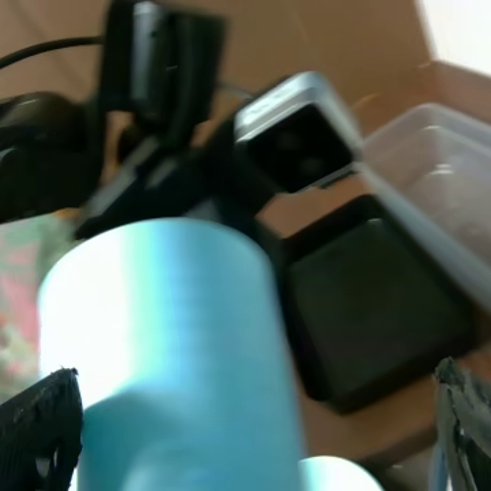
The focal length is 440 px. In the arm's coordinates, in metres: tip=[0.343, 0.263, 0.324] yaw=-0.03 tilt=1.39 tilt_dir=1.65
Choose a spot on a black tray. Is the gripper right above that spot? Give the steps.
Black tray: at (379, 318)
Spot straight below the gripper: (274, 431)
Offset right in the image ≈ -0.020 m (as if seen from straight overhead; perspective puts the point's pixel right of the landing spot)
Offset up in the image ≈ 0.298 m
Image right, in the arm's axes = (cos(yaw), sin(yaw)) = (cos(-0.03), sin(-0.03)) = (1.000, -0.030)
Image up, in the arm's axes = (-sin(yaw), cos(yaw)) = (0.030, 1.000)
Move = offset right × image right + offset up × image up = -0.020 × (1.000, -0.030) + 0.298 × (0.030, 1.000) = (-0.011, 0.299) m
Target = tip + move = (0.343, 0.263) + (-0.011, 0.299) = (0.332, 0.562) m
Length of the move = √((-0.011)² + 0.299²) = 0.299 m
Lined up (within 0.02 m)? 0.299 ≥ 0.02, so no
